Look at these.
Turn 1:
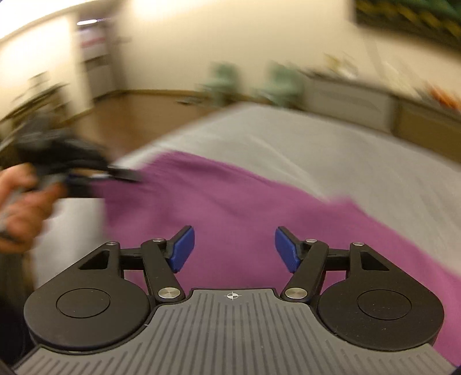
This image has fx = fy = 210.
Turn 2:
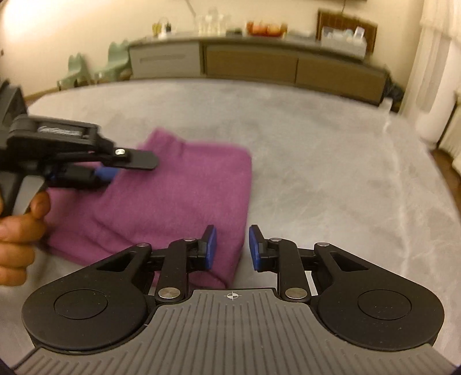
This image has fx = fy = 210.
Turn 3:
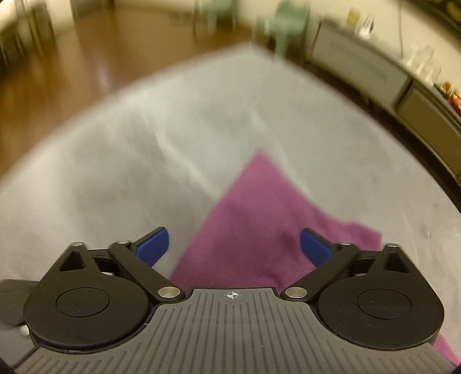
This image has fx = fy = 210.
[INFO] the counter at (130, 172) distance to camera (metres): 0.28
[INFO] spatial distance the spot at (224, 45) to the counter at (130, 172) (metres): 1.64
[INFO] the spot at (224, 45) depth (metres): 1.48
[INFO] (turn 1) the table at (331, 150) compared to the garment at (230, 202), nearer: garment
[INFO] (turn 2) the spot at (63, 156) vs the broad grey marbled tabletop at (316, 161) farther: broad grey marbled tabletop at (316, 161)
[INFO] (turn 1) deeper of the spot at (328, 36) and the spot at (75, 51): spot at (75, 51)
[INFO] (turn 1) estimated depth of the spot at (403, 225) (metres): 0.22
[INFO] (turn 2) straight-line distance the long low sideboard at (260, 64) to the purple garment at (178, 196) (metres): 1.22
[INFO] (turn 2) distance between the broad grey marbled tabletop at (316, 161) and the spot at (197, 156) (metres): 0.15
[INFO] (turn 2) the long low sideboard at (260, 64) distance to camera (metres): 1.14
